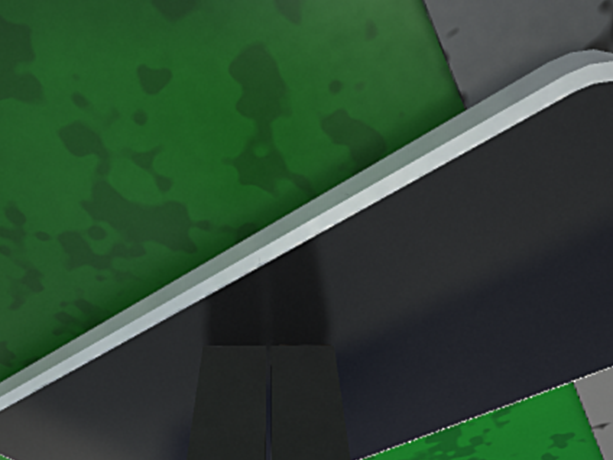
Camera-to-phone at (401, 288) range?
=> 8.7 cm
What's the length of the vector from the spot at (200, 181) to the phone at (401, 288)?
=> 3.9 cm
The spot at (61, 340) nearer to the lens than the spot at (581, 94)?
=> No
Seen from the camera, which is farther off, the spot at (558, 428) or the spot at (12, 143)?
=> The spot at (558, 428)
